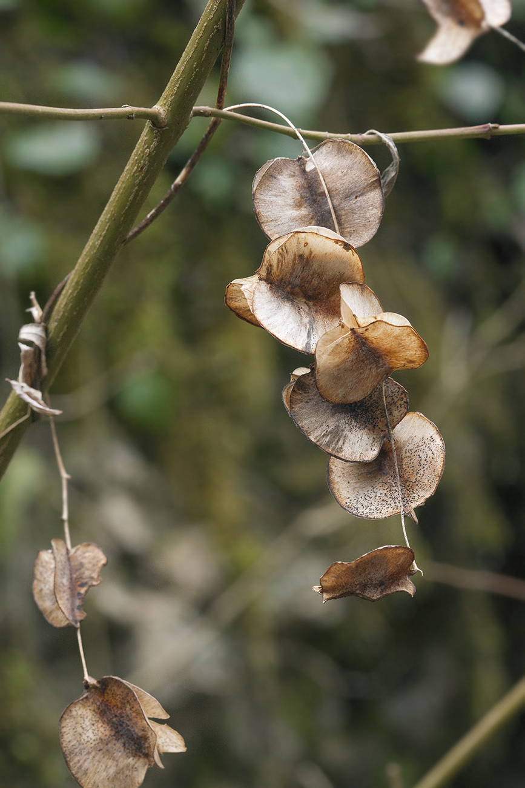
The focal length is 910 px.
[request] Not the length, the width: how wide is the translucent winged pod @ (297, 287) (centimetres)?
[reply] 2.1 cm.
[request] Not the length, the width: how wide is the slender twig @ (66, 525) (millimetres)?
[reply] 1 mm.
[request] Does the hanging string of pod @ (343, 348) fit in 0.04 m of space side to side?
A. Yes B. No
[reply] A. Yes
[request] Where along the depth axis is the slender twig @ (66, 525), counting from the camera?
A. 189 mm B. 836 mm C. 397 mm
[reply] A. 189 mm
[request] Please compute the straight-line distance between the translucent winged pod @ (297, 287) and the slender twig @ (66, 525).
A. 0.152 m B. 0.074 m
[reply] B. 0.074 m
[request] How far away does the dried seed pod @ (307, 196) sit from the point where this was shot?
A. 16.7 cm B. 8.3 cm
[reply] A. 16.7 cm
